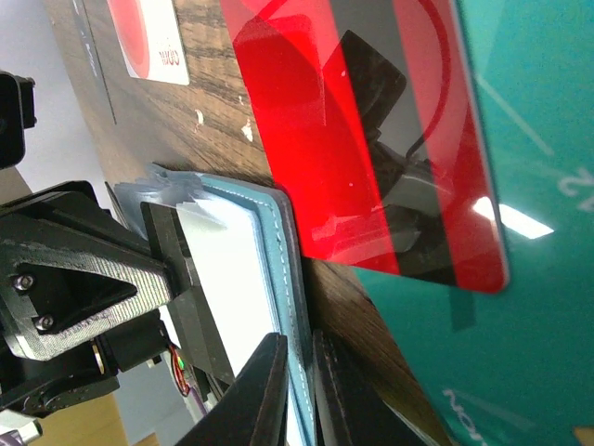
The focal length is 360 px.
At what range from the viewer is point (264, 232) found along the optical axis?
91mm

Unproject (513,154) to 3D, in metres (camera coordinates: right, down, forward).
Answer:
(0.023, -0.007, 0.037)

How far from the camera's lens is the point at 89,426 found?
3.075 m

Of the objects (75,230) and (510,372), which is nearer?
(510,372)

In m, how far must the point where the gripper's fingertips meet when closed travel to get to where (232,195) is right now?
0.048

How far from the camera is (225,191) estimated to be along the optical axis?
11.0cm

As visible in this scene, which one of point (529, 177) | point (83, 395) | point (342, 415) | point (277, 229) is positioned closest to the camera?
point (529, 177)

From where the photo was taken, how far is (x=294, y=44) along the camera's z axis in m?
0.062

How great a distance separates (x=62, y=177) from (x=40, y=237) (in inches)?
19.81

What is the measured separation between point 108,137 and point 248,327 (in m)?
0.286

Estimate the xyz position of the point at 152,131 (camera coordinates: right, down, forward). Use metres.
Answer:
(-0.071, -0.045, 0.179)

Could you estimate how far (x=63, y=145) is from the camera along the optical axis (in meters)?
0.545

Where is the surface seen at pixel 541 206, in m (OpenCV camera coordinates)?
(0.025, -0.002, 0.037)

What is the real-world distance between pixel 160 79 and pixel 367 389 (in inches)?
5.13

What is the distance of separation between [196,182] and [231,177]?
24 millimetres

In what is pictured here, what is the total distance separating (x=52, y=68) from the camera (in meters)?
0.492

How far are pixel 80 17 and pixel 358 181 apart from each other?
267 mm

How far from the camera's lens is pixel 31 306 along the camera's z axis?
0.505ft

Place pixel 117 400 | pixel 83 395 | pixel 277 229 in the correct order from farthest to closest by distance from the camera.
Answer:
1. pixel 117 400
2. pixel 83 395
3. pixel 277 229

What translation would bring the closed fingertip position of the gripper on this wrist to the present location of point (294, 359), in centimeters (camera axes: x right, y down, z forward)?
(-0.2, 0.4, 0.8)

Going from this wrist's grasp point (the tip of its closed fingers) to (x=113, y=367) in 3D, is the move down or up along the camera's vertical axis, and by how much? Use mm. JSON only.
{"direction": "down", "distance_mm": 111}

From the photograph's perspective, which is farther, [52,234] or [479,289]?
[52,234]

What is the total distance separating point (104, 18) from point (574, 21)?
0.215 meters

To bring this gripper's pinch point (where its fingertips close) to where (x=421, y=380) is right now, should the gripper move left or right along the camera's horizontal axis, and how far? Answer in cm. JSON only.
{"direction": "right", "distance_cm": 2.1}

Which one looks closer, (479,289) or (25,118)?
(479,289)

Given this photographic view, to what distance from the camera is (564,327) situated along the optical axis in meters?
0.039

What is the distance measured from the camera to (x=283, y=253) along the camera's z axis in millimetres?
87
